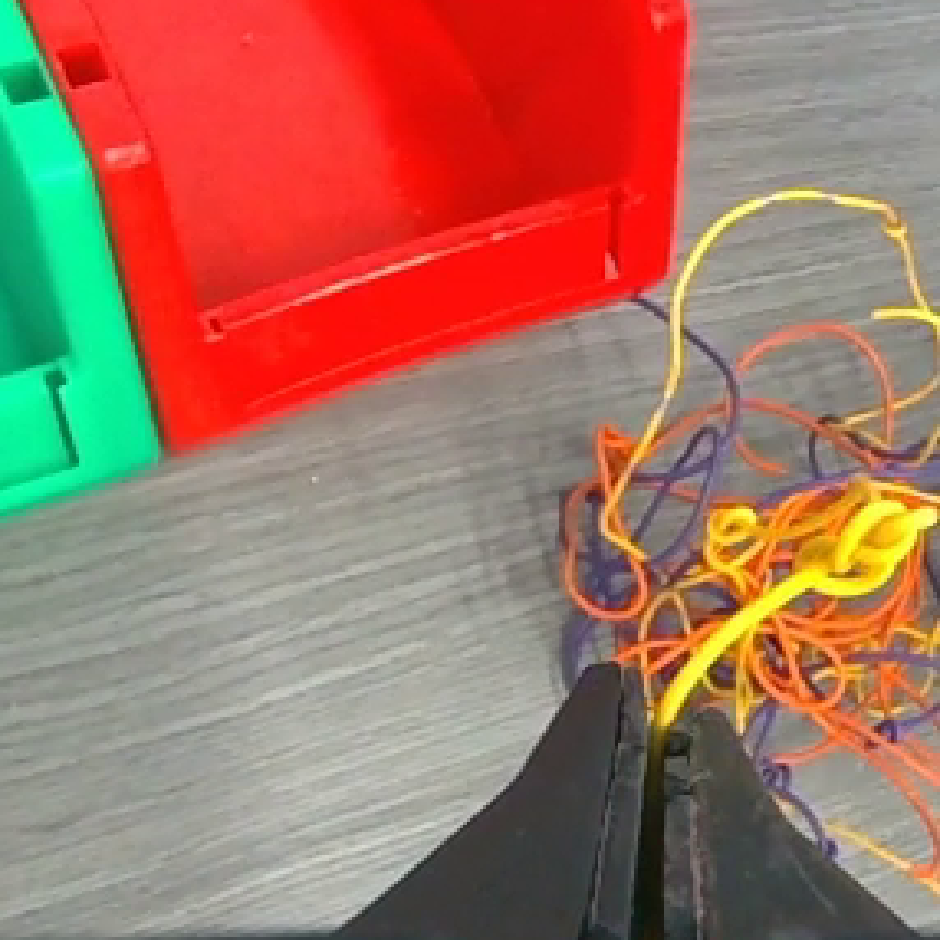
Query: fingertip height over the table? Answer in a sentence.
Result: The drop is 17.6cm.
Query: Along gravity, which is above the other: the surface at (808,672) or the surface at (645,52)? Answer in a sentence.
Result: The surface at (645,52) is higher.
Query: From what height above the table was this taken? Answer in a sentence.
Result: It's 31.5cm up.
